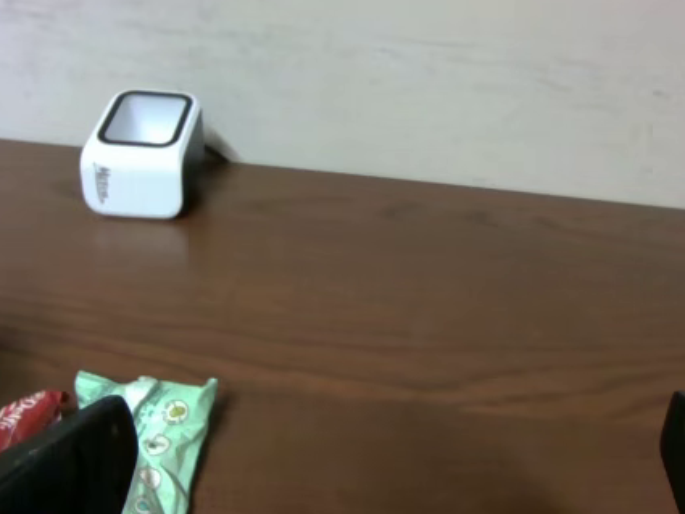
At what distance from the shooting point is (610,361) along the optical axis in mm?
352

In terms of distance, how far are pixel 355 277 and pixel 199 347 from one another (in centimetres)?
13.6

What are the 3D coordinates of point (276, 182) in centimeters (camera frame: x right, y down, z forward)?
(-7.0, -8.0, 57.5)

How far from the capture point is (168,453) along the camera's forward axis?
256 millimetres

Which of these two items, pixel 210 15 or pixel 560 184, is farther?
pixel 560 184

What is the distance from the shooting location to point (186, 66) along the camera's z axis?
1.866ft

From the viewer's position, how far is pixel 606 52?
50.7 cm

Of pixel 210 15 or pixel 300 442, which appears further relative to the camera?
pixel 210 15

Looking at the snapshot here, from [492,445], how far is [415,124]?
0.377m

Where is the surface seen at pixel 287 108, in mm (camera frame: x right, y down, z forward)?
(-58, -162, 579)

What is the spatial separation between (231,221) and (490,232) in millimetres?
249

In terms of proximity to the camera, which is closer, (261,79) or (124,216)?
(124,216)

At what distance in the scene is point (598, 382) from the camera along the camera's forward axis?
0.333 metres

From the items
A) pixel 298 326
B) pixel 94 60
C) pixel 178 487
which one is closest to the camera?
pixel 178 487

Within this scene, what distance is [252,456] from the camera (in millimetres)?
281

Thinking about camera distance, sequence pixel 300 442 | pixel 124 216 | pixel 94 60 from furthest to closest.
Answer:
pixel 94 60, pixel 124 216, pixel 300 442

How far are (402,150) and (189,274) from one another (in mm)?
282

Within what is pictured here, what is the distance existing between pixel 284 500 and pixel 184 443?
0.056 metres

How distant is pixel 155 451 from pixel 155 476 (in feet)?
0.038

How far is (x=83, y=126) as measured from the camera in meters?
0.617

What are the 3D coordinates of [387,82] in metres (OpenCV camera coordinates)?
(0.049, -0.184, 0.551)

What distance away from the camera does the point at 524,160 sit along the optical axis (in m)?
0.574

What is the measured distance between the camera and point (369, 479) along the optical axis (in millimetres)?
271
